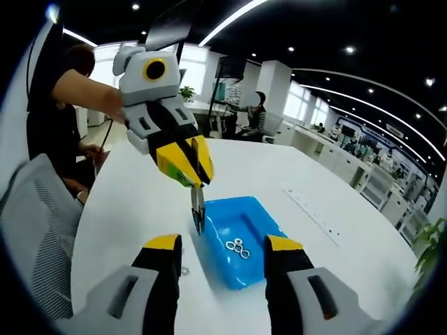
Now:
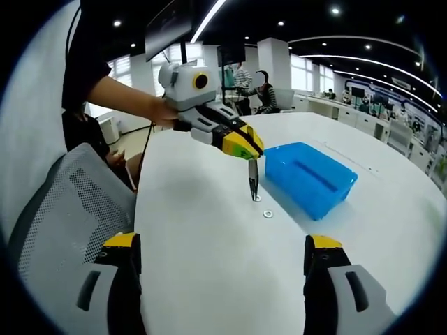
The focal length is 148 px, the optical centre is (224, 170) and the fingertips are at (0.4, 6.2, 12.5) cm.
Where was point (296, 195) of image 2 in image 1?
[220, 260]
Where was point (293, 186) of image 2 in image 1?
[219, 251]
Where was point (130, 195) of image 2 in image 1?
[77, 211]
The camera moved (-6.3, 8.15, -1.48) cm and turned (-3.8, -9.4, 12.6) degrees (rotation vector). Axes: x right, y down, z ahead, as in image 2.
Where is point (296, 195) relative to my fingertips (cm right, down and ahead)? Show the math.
Same point in image 1: (220, 260)
Lens distortion: too large to triangulate
Depth by eye: about 22.3 cm
Right of the camera: about 12.0 cm
Down from the camera: about 4.3 cm
From the fingertips = (right, down, depth) - fingertips = (12.0, 4.3, 22.3) - (0.4, 6.2, 12.5) = (11.6, -1.9, 9.8) cm
Between the fingers? no
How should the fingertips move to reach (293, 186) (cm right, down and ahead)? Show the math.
Same point in image 1: (219, 251)
Lens distortion: too large to triangulate
Depth by eye: about 22.6 cm
Right of the camera: about 11.5 cm
Down from the camera: about 2.7 cm
From the fingertips = (right, down, depth) - fingertips = (11.5, 2.7, 22.6) - (0.4, 6.2, 12.5) = (11.1, -3.5, 10.1) cm
Between the fingers? no
